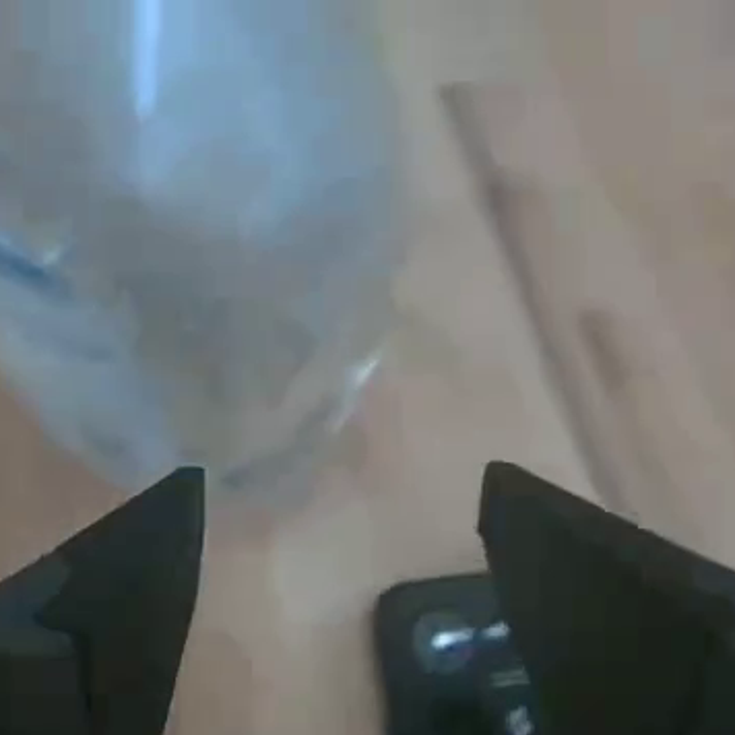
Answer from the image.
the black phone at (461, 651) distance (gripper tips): 0.079 m.
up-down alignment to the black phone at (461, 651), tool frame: Down 0.063 m.
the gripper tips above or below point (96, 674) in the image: Above.
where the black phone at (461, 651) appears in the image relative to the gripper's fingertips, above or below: Below.
